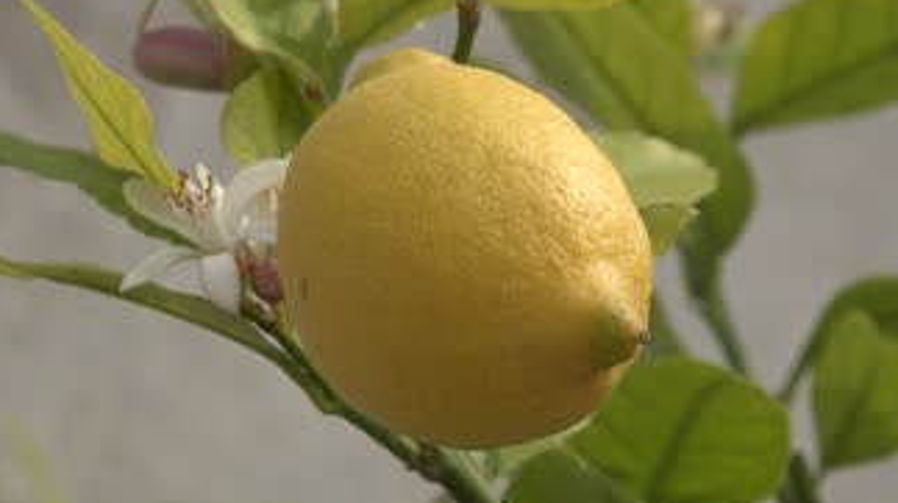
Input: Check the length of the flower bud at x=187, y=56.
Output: 2 centimeters.
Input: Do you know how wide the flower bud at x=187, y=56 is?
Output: 1 centimeter.
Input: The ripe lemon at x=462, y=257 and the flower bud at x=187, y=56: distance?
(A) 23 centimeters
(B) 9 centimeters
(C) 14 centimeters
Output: C
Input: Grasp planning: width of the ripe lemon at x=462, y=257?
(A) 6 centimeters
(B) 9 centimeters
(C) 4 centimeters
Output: A
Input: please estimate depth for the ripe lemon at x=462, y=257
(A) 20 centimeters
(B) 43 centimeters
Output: B
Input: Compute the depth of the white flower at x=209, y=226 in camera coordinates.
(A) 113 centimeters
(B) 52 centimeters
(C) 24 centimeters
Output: B
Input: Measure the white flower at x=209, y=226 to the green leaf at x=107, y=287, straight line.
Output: 3 centimeters.
